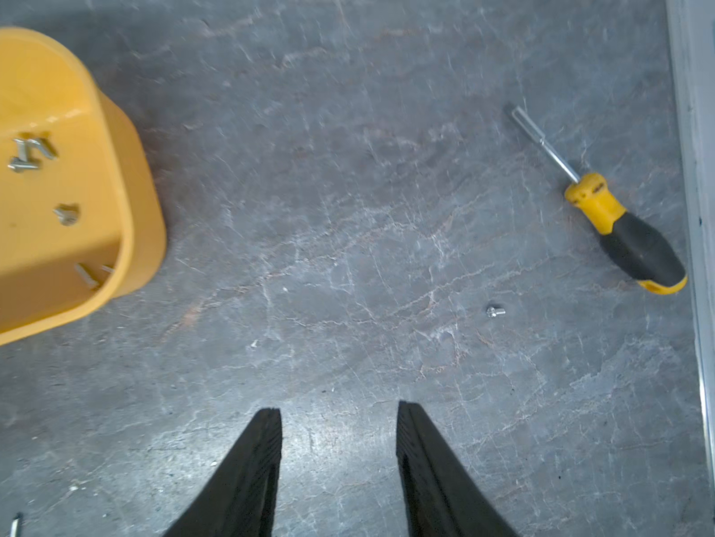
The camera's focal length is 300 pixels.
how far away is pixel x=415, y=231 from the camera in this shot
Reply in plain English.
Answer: Pixel x=415, y=231 is at a depth of 25.4 centimetres.
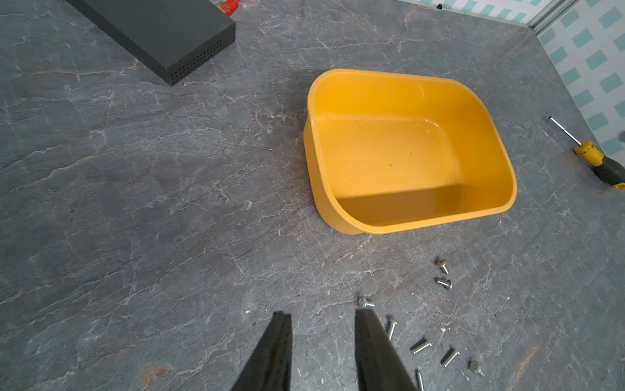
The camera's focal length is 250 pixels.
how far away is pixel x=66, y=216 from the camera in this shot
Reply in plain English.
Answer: Pixel x=66, y=216 is at a depth of 20.9 centimetres.
